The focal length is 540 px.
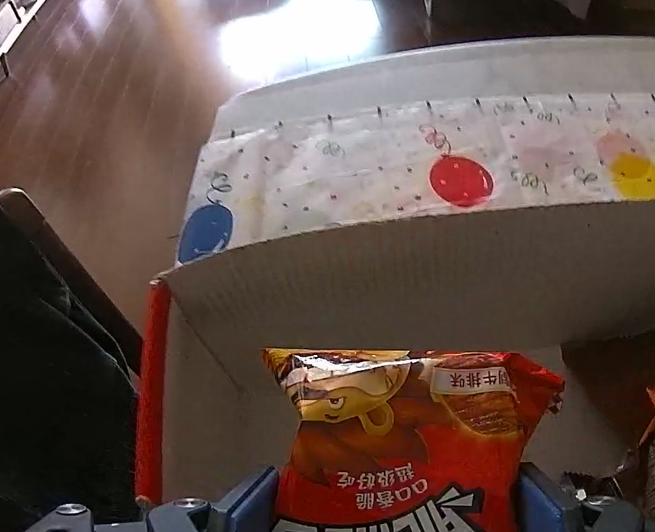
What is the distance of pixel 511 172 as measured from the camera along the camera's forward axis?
0.348 m

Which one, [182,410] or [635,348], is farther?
[635,348]

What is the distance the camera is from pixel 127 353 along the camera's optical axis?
0.589 metres

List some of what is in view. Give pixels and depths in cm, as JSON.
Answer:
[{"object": "dotted tablecloth", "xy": [546, 161], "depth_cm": 34.9}, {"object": "red snack bag", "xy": [402, 486], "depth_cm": 12.7}, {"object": "open cardboard box", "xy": [474, 269], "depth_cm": 21.6}]

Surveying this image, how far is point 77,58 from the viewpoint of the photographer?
2357mm

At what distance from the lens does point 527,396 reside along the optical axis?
0.142 meters

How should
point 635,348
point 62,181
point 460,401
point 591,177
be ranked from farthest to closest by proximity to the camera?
point 62,181 → point 591,177 → point 635,348 → point 460,401

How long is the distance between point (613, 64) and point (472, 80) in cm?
13.5

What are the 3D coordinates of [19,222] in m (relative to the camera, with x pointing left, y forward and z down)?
(0.288, 0.447, -0.049)

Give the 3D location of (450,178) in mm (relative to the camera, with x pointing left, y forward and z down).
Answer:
(-80, 352, -60)

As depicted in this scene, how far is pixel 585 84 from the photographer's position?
0.396 m

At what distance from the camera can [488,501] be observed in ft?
0.401

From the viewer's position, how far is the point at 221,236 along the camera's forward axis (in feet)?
1.172

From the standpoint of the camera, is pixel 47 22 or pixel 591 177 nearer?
pixel 591 177

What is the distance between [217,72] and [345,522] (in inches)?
80.22

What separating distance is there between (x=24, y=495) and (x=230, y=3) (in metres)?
2.415

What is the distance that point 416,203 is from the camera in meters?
0.344

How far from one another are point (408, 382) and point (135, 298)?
133.7cm
